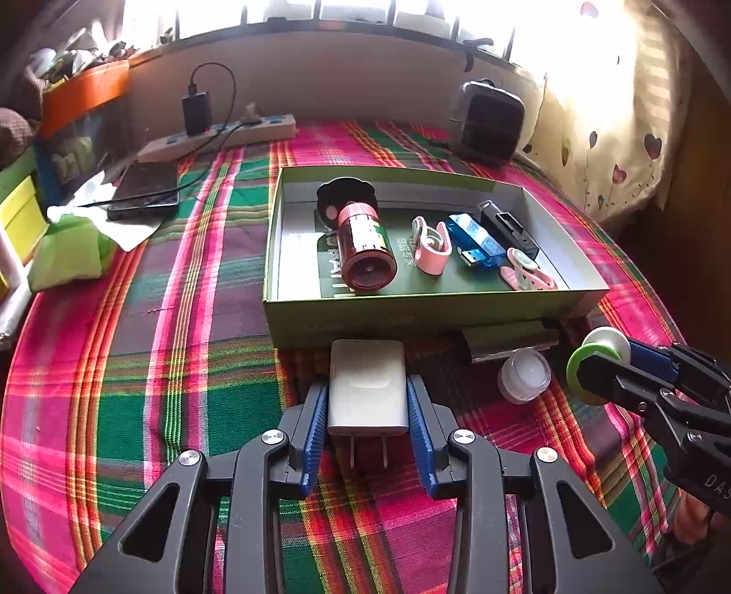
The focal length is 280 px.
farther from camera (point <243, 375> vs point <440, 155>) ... point <440, 155>
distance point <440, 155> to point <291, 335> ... 38 cm
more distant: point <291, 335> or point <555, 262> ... point <555, 262>
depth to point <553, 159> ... 49 cm
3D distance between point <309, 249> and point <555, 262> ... 22 cm
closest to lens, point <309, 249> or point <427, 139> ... point <309, 249>
